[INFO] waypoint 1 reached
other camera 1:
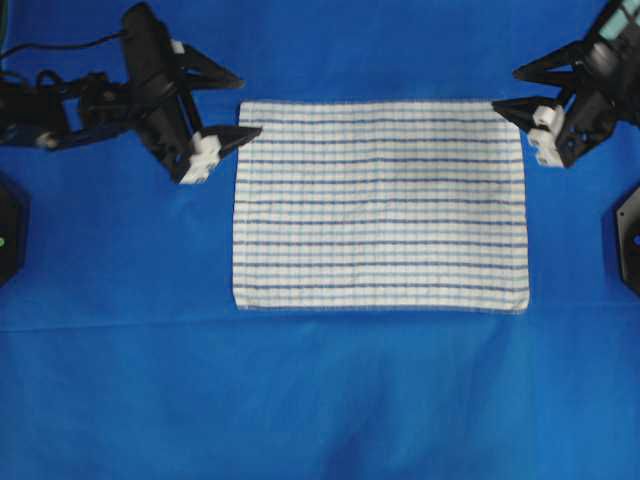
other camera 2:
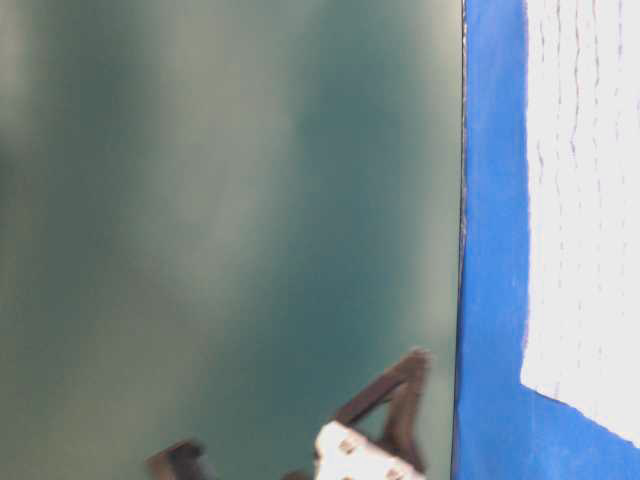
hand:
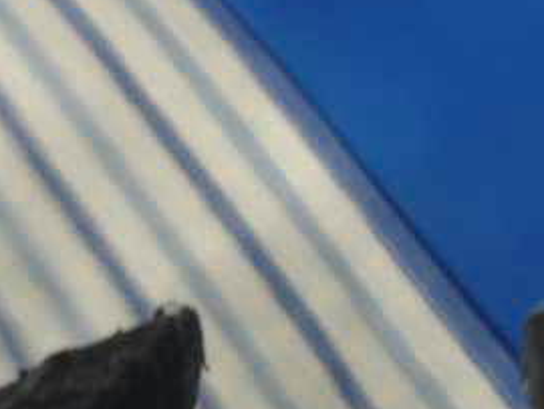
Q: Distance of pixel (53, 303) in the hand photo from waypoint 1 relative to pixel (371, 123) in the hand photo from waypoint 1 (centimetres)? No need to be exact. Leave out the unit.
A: 8
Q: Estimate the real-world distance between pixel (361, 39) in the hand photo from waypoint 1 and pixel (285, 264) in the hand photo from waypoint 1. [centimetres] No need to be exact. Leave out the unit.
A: 6
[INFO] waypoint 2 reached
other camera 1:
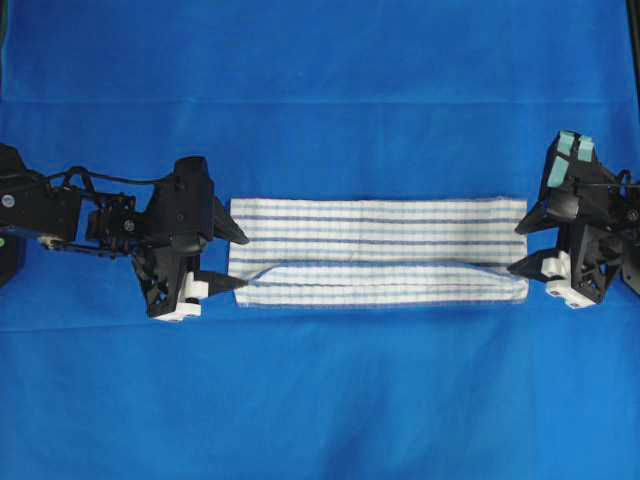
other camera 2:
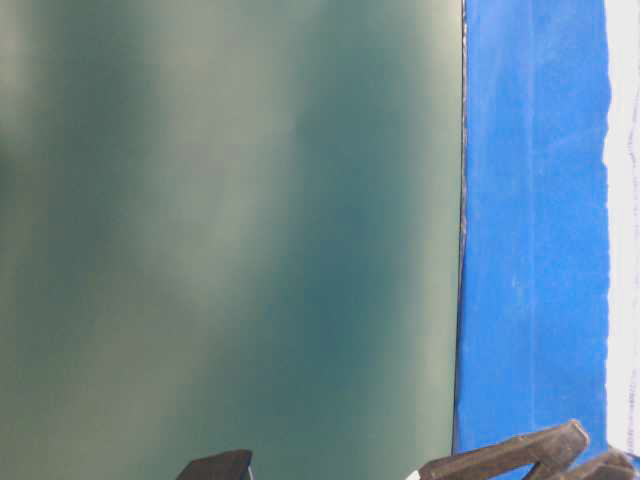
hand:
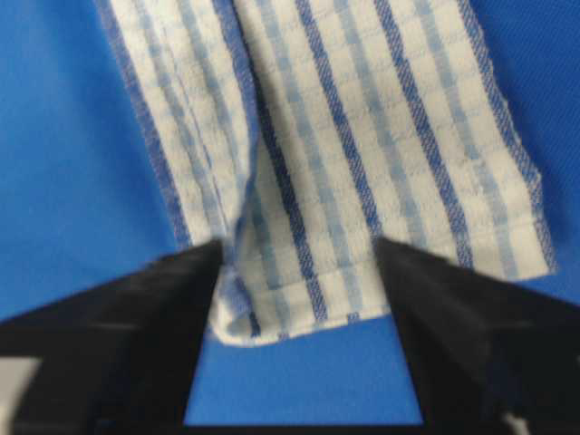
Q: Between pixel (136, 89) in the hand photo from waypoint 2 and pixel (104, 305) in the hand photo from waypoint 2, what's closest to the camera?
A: pixel (104, 305) in the hand photo from waypoint 2
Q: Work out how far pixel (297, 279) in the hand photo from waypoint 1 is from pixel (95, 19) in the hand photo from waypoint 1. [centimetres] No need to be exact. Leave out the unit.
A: 8
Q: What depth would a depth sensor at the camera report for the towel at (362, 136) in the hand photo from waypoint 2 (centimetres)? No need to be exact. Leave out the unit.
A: 21
